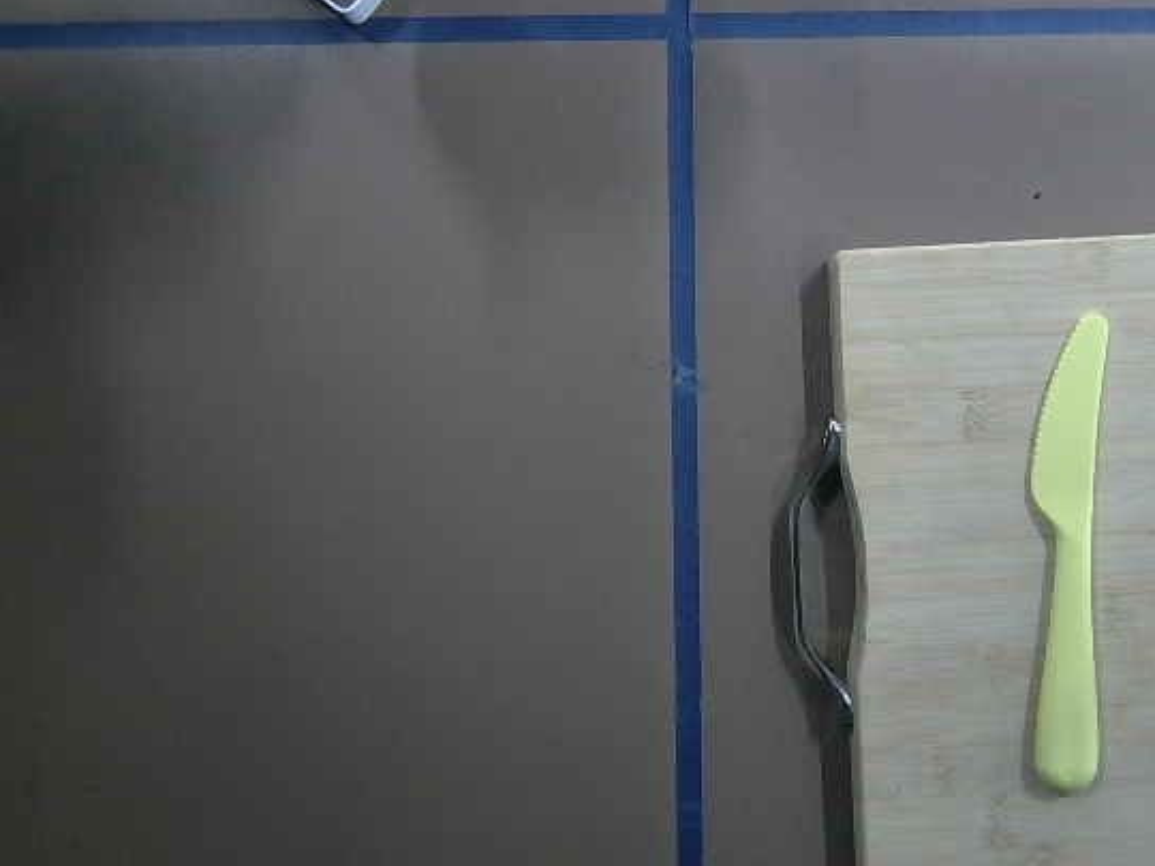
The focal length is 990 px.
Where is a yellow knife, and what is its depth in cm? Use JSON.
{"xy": [1070, 418], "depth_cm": 36.4}
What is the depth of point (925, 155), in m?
0.38
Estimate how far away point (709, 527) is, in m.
0.37
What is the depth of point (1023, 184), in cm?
37.8
